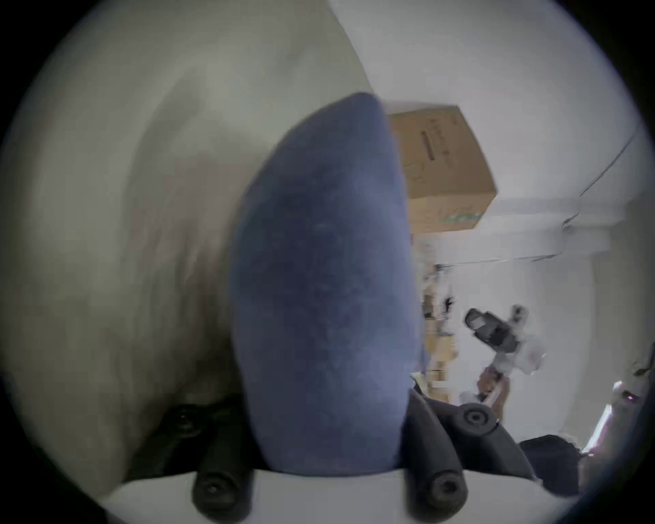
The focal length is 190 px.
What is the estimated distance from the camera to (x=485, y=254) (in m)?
2.21

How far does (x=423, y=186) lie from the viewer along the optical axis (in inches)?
30.19

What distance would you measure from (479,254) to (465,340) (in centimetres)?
132.4

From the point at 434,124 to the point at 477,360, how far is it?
3217mm

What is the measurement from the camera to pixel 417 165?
790 millimetres

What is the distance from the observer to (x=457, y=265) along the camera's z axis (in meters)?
2.56

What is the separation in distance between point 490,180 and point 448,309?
2.44m

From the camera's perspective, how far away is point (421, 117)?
80.7 centimetres

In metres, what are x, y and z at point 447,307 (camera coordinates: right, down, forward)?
(1.808, 0.669, 2.529)

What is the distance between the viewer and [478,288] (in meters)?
2.33

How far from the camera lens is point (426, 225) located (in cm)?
104.7

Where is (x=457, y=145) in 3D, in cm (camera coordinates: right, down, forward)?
(64.4, -58.2, 70.8)

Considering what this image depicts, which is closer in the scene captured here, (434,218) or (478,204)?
(478,204)

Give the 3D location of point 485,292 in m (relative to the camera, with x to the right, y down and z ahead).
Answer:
(2.345, 0.442, 2.257)

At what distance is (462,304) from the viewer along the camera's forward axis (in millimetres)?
2441

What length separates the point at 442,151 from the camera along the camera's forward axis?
2.429ft

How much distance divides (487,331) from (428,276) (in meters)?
0.70

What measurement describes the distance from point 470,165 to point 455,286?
7.832ft

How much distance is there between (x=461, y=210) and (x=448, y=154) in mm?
291
